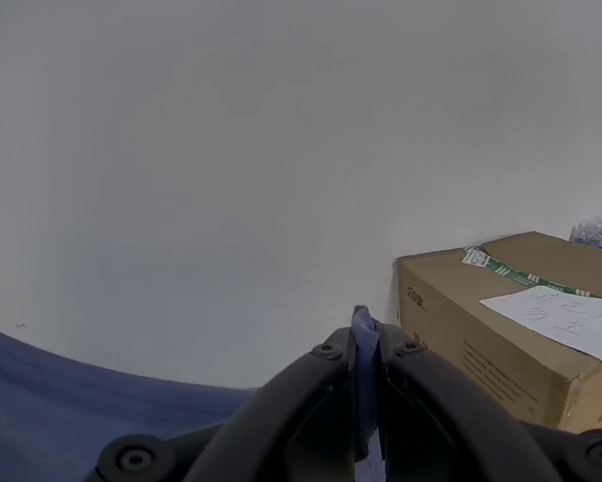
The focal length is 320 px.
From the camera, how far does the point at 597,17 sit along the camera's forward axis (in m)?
0.720

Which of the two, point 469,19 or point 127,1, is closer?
point 127,1

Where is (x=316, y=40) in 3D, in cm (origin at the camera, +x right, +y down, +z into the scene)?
(1.9, -50.0, 70.4)

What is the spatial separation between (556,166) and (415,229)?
616 millimetres

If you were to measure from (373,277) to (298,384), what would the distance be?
2.726 ft

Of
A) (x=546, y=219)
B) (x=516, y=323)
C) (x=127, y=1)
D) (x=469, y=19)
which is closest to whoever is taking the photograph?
(x=516, y=323)

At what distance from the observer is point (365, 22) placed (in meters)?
0.698

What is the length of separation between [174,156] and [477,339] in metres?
0.781

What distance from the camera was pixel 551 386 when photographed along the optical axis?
0.325m

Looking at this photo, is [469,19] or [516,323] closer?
[516,323]

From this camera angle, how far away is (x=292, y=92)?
73.5cm

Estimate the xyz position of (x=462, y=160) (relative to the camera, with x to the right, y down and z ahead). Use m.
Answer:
(0.458, -0.224, 0.813)

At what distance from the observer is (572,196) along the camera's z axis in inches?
35.65

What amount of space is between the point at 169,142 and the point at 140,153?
8.5cm

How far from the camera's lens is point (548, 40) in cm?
73.9

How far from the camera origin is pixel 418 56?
0.729 meters

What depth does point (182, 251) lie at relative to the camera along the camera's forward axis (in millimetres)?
813

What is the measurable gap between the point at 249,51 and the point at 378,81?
344mm

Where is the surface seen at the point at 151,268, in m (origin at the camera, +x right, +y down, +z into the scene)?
(-0.404, 0.083, 0.817)

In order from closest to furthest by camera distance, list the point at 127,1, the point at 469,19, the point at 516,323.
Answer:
the point at 516,323
the point at 127,1
the point at 469,19

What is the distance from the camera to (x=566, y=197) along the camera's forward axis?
901 millimetres

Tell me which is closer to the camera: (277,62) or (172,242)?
(277,62)

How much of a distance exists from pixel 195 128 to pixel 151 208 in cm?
23.2
